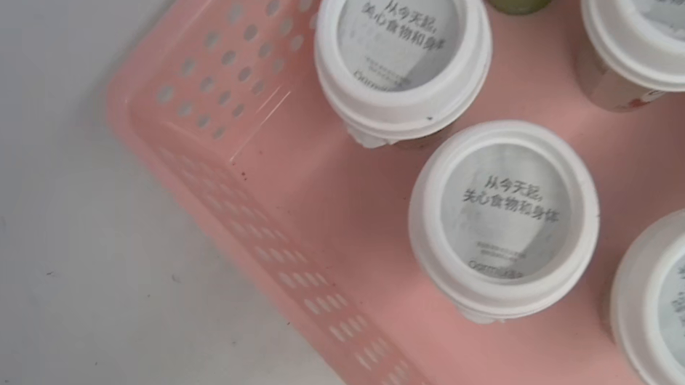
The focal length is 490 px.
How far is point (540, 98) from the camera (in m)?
0.26
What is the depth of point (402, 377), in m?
0.22
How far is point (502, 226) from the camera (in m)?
0.19
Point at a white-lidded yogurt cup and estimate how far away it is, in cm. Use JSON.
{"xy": [403, 37], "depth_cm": 20.2}
